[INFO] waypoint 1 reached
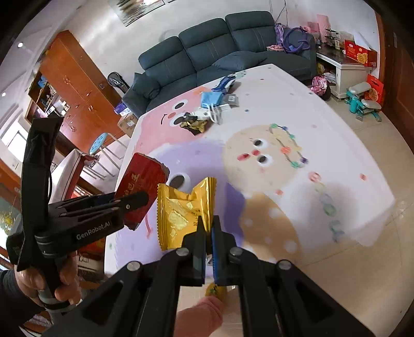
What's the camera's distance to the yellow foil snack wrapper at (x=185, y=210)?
137 millimetres
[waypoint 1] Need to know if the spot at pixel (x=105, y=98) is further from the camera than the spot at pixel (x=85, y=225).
Yes
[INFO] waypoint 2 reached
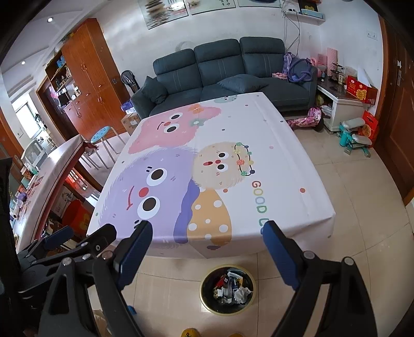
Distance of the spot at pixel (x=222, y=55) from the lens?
1492 millimetres
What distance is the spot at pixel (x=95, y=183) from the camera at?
1247 millimetres
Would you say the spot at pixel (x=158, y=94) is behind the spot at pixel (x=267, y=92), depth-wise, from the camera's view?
Yes
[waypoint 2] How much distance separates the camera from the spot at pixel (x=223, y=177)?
372 millimetres
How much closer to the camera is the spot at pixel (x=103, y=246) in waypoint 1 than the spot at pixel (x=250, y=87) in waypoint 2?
182 millimetres
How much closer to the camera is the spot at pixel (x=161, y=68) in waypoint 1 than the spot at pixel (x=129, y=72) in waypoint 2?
314 millimetres
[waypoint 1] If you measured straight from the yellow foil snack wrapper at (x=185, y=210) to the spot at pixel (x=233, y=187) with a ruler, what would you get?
155 millimetres
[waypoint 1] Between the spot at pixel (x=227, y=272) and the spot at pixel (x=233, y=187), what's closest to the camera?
The spot at pixel (x=227, y=272)
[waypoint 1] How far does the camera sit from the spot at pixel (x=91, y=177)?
2015 millimetres
